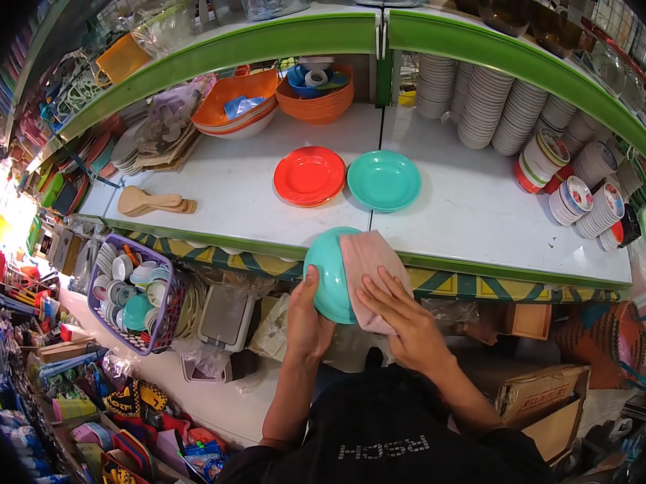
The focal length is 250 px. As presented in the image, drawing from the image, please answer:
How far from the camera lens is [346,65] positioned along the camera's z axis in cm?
51.2

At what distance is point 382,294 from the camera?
315mm

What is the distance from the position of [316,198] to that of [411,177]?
19.0 cm

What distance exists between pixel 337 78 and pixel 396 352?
566 millimetres

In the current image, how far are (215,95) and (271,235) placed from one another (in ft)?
1.469

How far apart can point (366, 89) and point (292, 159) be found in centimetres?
33.3

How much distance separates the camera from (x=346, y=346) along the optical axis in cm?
129.3

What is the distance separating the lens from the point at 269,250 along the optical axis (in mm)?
491

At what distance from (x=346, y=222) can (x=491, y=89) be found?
0.416 metres

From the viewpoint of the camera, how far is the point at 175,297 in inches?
25.56

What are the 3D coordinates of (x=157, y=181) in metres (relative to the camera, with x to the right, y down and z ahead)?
(-0.505, -0.182, 0.615)

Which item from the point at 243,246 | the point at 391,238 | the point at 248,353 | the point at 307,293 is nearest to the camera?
the point at 307,293

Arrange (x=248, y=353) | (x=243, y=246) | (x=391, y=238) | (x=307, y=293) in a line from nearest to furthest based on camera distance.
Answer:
(x=307, y=293) → (x=391, y=238) → (x=243, y=246) → (x=248, y=353)

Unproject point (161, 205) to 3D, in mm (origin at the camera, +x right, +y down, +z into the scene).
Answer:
(-395, -90, 509)

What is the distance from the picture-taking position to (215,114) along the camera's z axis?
563mm

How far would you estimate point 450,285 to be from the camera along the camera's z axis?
52.0 cm

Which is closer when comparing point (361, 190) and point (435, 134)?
point (361, 190)

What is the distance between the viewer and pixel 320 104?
1.578 ft

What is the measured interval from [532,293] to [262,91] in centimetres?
92.9

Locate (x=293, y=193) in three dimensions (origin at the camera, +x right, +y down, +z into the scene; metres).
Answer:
(-0.058, -0.095, 0.479)

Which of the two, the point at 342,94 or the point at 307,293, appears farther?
the point at 342,94

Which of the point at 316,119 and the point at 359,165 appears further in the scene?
the point at 316,119

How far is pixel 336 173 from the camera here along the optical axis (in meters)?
0.479
